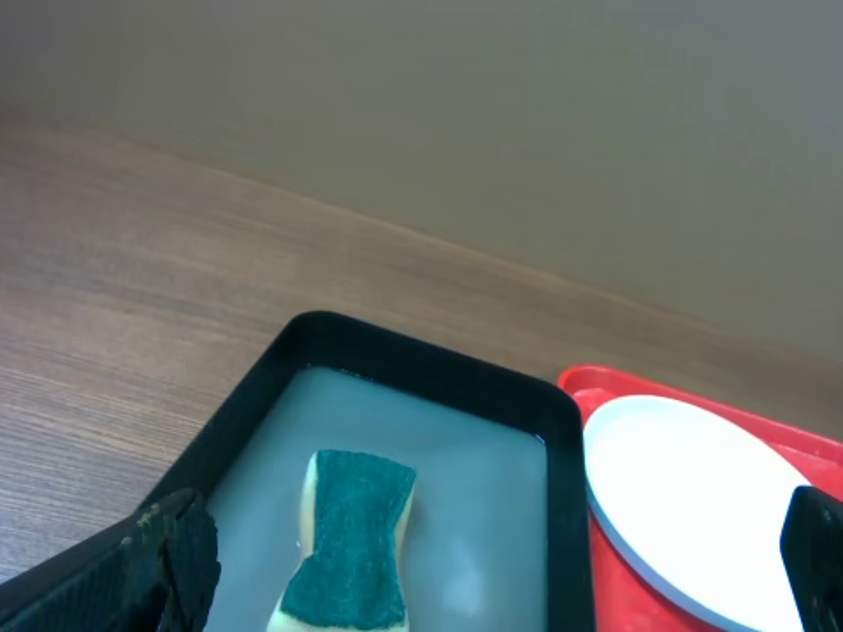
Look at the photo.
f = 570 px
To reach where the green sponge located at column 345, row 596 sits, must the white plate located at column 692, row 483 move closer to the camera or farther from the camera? closer
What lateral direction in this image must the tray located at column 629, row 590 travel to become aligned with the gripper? left
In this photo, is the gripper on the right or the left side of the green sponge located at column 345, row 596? right
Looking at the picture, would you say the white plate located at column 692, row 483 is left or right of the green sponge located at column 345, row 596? right
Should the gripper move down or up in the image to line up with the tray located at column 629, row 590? down
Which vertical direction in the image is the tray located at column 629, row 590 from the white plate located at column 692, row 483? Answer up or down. down
